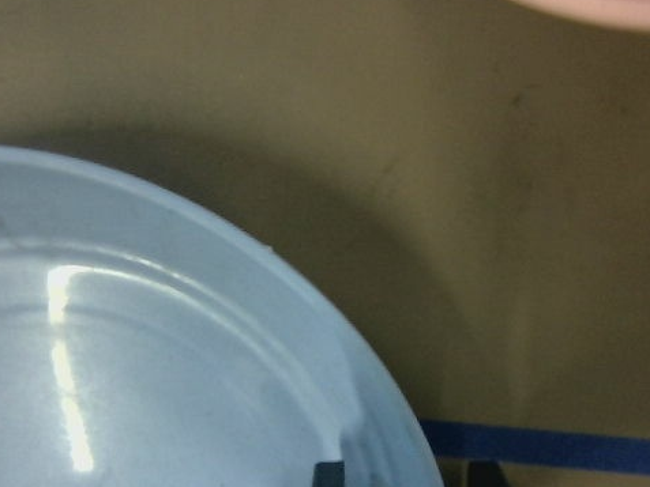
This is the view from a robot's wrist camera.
How far off is the surface at <563, 290> from whoever took this picture? Don't use digits.
Six inches
I'm wondering how far the surface at <367, 467> is from the surface at <468, 142>. Don't use digits.
Three inches
how far away is the surface at <611, 132> from the surface at <90, 305>
Don't use digits.
Five inches
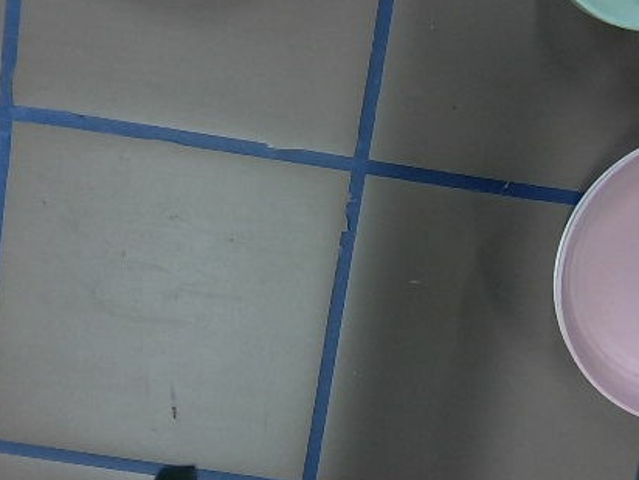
How far off is the surface at <241, 159> from whoever took this picture? Don't use digits.
Nineteen inches
I'm wondering how far the surface at <352, 342> is from the surface at <39, 379>. Don't use digits.
Nine inches
how far away is the surface at <55, 121> from the surface at <90, 258>
Don't use digits.
Four inches
